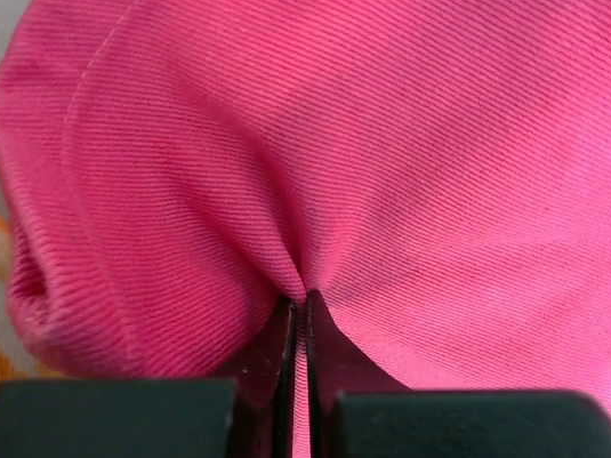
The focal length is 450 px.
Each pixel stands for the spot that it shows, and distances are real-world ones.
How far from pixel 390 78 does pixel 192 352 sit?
0.294 ft

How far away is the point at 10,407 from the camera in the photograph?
0.033 m

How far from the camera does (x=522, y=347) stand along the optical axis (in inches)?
6.11

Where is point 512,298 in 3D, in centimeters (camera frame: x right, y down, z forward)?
(6.9, 2.3, 14.8)

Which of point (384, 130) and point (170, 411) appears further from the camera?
point (384, 130)

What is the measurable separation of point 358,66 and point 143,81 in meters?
0.055

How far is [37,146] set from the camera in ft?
0.355

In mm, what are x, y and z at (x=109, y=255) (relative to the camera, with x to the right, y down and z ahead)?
(-49, 7, 111)

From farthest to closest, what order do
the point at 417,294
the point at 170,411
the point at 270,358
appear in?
the point at 417,294, the point at 270,358, the point at 170,411

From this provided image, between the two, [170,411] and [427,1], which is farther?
[427,1]

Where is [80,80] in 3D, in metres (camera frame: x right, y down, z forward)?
(-0.056, -0.037, 0.111)

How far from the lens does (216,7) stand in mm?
108

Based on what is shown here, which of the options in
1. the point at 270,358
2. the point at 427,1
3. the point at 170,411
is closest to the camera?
the point at 170,411

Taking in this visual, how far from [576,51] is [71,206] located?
13.5 centimetres

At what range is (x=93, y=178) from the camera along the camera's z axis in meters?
0.114

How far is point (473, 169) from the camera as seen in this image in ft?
0.419

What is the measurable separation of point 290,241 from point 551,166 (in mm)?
79

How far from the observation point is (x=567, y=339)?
0.513 ft

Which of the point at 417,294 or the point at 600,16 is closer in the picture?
the point at 600,16

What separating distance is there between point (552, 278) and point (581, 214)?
0.077ft

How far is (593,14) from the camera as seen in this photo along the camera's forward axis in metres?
0.114

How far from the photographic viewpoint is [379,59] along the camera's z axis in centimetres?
11.7

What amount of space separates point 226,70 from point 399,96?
4.6 cm
